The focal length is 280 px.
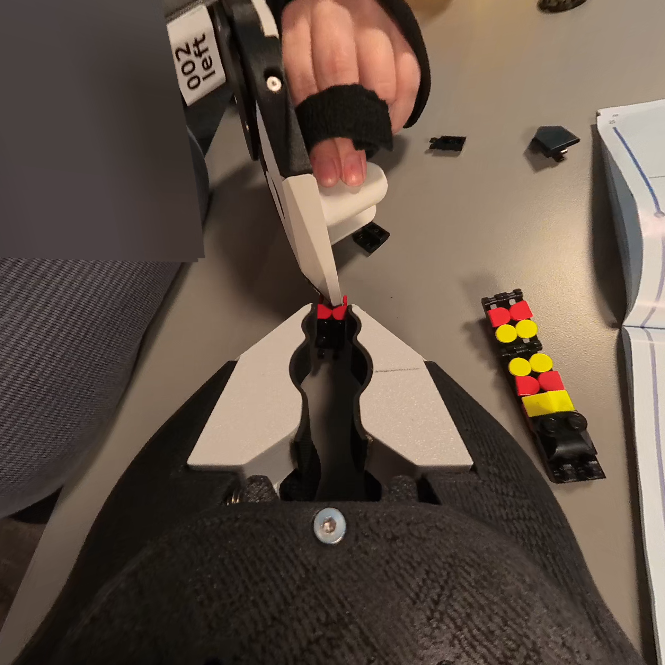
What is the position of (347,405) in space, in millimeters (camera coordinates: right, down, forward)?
(8, 38, 145)

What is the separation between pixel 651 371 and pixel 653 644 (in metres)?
0.09

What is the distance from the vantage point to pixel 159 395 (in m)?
0.19

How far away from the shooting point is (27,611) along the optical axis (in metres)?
0.16

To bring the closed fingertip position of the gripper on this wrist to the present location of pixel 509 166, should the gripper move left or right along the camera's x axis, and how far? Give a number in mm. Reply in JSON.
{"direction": "right", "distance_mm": 105}

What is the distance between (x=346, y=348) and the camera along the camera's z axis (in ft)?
0.51

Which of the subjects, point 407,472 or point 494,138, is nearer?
point 407,472

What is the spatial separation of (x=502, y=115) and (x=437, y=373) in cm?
19.2

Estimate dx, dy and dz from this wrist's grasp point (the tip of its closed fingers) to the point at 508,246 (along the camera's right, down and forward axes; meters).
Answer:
(0.094, -0.032, -0.005)

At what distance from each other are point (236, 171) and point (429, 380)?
0.26 meters

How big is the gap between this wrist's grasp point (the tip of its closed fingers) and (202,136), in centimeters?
28.1

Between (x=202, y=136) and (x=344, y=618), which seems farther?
(x=202, y=136)

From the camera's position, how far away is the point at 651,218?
113 millimetres

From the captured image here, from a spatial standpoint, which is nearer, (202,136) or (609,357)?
(609,357)

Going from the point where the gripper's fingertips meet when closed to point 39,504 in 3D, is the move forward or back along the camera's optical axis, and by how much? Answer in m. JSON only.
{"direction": "forward", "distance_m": 0.070}

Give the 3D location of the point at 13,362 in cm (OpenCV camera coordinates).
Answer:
(-15.8, 1.5, 13.8)

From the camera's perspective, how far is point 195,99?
17.7 cm

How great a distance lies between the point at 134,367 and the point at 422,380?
20.7cm

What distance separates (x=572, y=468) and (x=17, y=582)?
1.78 meters

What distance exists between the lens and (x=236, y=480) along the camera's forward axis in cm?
6.2

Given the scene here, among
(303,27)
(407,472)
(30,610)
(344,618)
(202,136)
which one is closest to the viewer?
(344,618)

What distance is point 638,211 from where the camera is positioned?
0.380 feet

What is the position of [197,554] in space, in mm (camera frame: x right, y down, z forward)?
(-23, 37, 47)

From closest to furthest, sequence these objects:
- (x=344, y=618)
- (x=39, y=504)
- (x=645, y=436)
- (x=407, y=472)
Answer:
(x=344, y=618) → (x=407, y=472) → (x=645, y=436) → (x=39, y=504)

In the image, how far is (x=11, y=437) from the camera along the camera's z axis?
14.5 cm

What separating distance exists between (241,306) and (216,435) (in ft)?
0.44

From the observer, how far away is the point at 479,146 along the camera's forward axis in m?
0.18
